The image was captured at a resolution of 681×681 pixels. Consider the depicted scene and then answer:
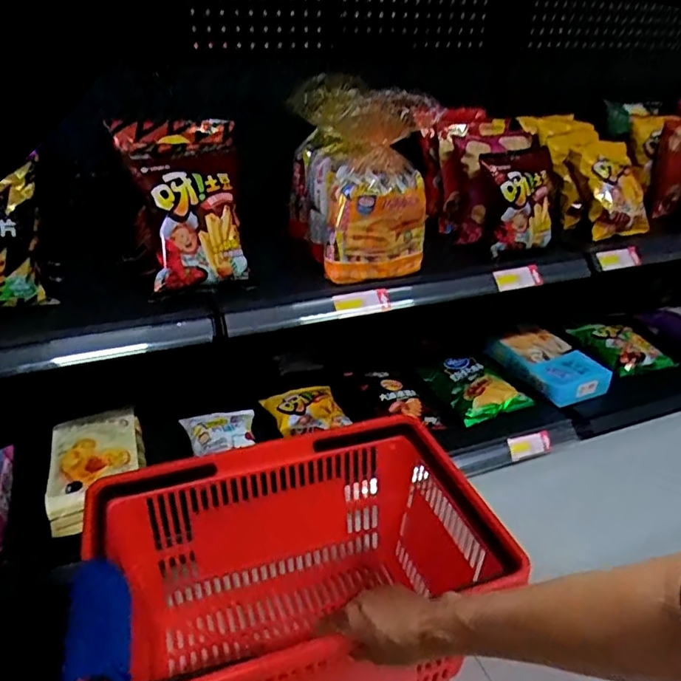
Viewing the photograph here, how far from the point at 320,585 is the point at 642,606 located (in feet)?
1.99

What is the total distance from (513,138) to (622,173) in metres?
0.23

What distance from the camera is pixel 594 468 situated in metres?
1.10

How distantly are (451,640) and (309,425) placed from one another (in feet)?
1.87

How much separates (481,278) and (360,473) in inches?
14.80

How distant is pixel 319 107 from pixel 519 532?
2.863ft

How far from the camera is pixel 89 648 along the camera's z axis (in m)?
0.55

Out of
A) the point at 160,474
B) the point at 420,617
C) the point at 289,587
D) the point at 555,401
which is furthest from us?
the point at 555,401

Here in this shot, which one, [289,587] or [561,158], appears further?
[561,158]

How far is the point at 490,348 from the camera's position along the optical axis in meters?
1.25

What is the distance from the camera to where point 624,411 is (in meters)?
1.21

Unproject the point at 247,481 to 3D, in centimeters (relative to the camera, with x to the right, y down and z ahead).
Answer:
(-13.5, 20.6, 82.9)

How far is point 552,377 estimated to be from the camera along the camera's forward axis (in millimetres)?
1165

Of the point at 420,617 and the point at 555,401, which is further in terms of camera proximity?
the point at 555,401

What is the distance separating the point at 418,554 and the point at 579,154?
74.2 centimetres

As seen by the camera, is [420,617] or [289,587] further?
[289,587]

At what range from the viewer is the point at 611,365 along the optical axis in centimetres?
120.6

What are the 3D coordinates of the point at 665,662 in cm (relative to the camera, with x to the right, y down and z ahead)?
(21.8, 21.6, 38.1)

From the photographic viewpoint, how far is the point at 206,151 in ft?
2.82

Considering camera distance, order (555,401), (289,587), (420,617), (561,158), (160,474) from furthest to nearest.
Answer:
(555,401) → (561,158) → (289,587) → (160,474) → (420,617)

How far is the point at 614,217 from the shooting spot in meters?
1.02

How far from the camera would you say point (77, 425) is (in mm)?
989

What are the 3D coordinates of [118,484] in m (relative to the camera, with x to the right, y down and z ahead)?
(-0.290, 0.188, 0.743)
